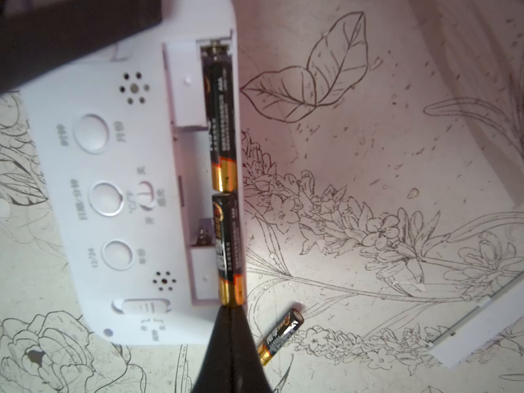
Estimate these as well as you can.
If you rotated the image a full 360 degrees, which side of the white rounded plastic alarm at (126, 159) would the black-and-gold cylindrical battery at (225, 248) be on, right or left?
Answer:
Right.
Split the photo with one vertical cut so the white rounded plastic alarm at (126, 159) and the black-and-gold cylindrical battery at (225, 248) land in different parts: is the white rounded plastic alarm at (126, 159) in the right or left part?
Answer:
Left.
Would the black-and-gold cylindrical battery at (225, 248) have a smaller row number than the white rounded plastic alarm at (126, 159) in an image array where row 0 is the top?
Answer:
No.
